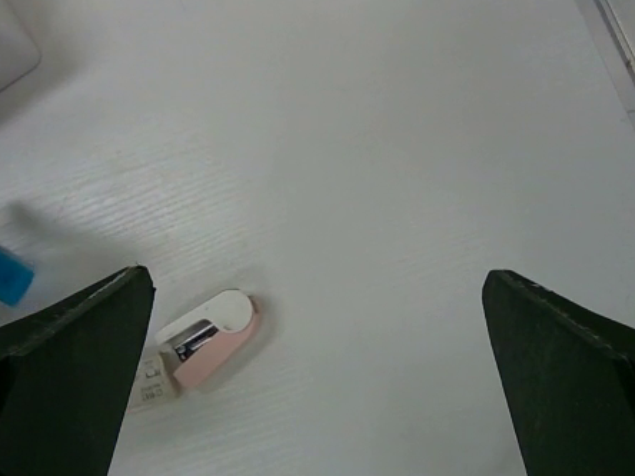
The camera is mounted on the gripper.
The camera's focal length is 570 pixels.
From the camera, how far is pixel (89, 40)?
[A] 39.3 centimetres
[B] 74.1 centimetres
[A] 39.3 centimetres
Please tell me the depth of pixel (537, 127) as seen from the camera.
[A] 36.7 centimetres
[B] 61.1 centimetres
[A] 36.7 centimetres
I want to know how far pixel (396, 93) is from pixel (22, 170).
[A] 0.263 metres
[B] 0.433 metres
[A] 0.263 metres
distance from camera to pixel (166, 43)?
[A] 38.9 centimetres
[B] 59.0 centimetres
[A] 38.9 centimetres
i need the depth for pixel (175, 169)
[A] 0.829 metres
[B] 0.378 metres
[B] 0.378 metres
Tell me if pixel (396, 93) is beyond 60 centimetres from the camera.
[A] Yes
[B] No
[B] No
